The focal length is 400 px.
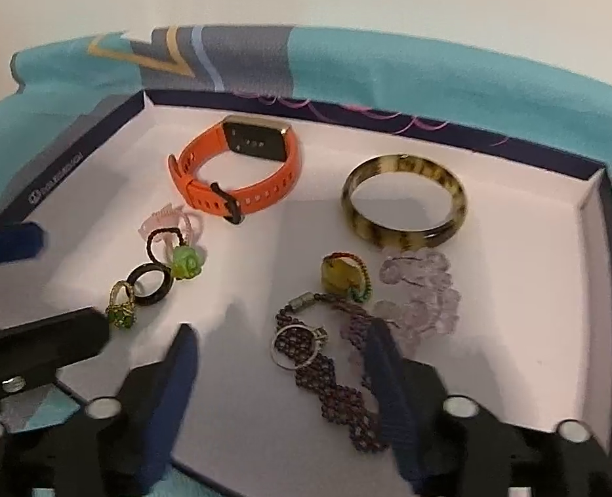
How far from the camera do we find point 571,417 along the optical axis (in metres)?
0.118

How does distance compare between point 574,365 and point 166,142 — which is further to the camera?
point 166,142

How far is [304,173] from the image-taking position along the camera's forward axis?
217mm

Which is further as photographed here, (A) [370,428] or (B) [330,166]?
(B) [330,166]

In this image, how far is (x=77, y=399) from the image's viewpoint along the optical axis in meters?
0.117

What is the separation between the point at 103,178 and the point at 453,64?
0.243m

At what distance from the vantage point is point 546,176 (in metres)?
0.182

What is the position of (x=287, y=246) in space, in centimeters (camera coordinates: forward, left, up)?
(18.5, 0.8, 0.1)

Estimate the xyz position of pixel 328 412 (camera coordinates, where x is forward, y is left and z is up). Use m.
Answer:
(0.132, -0.009, -0.057)

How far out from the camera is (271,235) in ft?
0.623

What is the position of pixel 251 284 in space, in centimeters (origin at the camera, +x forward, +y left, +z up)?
(17.2, 2.3, -1.6)

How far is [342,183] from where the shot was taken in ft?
0.686

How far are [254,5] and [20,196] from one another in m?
0.225

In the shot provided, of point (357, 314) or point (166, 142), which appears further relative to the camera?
point (166, 142)

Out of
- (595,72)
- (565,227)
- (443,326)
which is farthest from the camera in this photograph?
(595,72)

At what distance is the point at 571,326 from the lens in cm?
14.3

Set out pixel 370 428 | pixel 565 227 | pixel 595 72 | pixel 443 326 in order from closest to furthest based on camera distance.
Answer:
pixel 370 428
pixel 443 326
pixel 565 227
pixel 595 72

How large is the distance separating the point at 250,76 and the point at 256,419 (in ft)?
0.864

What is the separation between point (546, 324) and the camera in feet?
0.477

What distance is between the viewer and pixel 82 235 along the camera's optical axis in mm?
202

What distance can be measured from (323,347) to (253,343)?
0.091 ft

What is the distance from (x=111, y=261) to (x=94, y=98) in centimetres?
24.7

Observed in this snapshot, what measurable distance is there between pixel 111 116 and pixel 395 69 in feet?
0.644
